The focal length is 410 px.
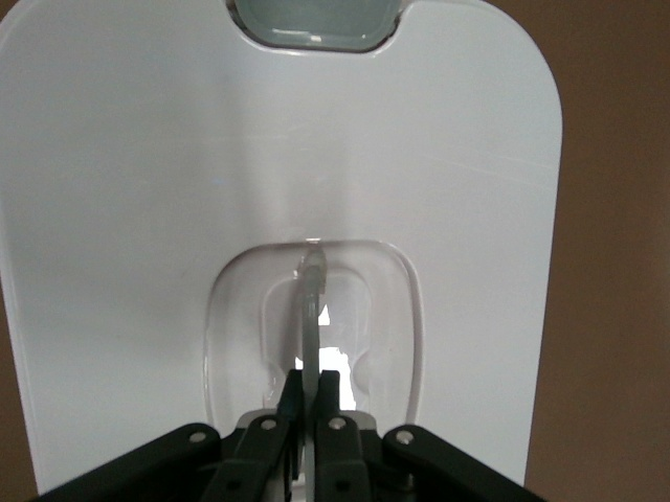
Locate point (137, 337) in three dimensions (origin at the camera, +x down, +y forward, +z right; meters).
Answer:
(0.036, 0.178, -0.088)

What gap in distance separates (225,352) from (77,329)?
0.062 metres

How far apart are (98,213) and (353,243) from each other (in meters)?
0.111

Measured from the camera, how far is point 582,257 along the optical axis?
15.95 inches

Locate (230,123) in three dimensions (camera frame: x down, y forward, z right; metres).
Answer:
(-0.057, 0.174, -0.046)

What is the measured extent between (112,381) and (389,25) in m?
0.199

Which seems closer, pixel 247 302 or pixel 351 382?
pixel 247 302

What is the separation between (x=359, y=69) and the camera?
18.0 centimetres

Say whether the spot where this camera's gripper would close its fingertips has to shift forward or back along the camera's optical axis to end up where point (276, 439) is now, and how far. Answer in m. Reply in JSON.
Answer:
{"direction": "back", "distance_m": 0.052}

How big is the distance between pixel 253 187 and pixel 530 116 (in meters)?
0.135

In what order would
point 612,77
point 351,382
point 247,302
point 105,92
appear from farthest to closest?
point 612,77 → point 351,382 → point 247,302 → point 105,92

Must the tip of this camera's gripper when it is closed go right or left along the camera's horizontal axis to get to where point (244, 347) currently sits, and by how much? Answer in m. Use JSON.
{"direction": "left", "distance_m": 0.034}

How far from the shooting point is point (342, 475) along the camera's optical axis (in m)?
0.089

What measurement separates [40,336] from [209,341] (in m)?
0.068

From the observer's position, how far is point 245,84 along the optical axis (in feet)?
0.563

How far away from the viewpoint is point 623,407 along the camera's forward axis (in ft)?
1.460

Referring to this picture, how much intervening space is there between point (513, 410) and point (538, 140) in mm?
145

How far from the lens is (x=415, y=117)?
190 millimetres

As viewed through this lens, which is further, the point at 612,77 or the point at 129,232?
the point at 612,77

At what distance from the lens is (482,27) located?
181mm

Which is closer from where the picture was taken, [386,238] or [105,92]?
[105,92]

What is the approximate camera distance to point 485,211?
0.682 feet

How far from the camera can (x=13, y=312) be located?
16.2 cm

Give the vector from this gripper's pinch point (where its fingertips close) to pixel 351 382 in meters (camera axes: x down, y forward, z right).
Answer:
(0.003, 0.044, 0.017)

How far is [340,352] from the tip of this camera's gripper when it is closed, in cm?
4.3

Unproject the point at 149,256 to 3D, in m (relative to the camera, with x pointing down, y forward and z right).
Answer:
(0.001, 0.174, -0.082)

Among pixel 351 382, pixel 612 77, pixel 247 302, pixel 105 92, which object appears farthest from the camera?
pixel 612 77
